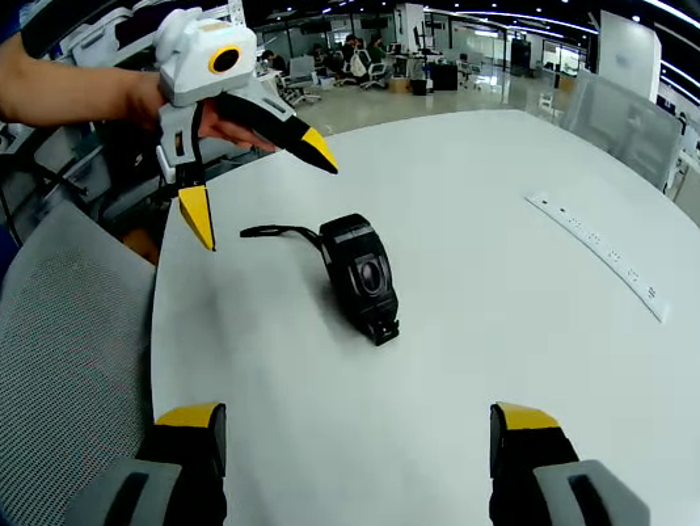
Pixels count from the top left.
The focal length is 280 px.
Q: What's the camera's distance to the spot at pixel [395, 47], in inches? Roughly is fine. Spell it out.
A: One hundred sixty-five inches.
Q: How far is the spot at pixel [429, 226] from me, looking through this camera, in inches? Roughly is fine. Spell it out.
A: Fourteen inches.
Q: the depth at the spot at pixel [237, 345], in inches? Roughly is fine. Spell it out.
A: Ten inches.
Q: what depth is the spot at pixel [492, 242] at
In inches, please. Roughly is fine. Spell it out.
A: Twelve inches.
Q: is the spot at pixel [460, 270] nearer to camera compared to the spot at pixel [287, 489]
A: No.
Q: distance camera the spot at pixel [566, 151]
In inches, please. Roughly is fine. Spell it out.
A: Twenty inches.
